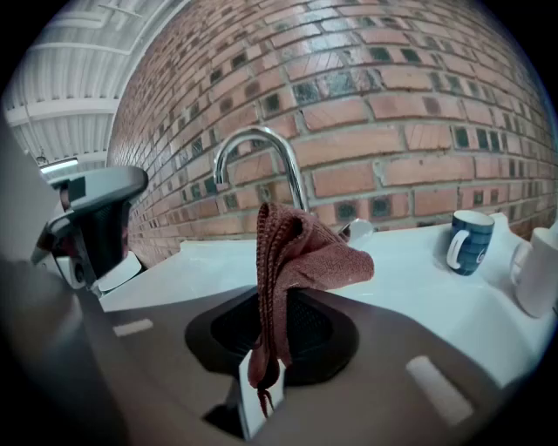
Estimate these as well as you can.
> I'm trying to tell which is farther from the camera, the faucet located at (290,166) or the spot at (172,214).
spot at (172,214)
